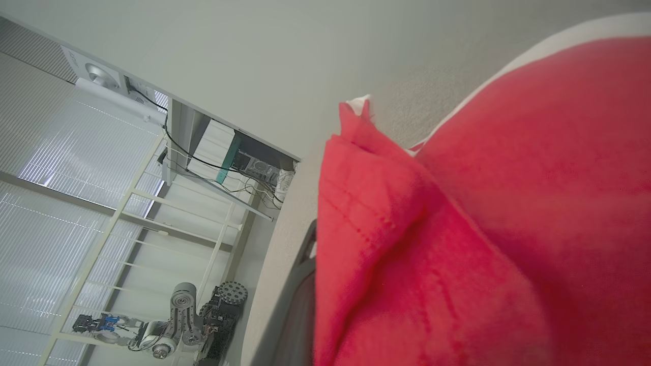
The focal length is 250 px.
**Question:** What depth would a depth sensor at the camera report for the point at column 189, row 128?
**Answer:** 1.15 metres.

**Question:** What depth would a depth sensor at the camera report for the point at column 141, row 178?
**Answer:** 2.04 metres.

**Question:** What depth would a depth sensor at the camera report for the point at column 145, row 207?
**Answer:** 2.02 metres.

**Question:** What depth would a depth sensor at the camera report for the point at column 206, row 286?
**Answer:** 2.05 metres.

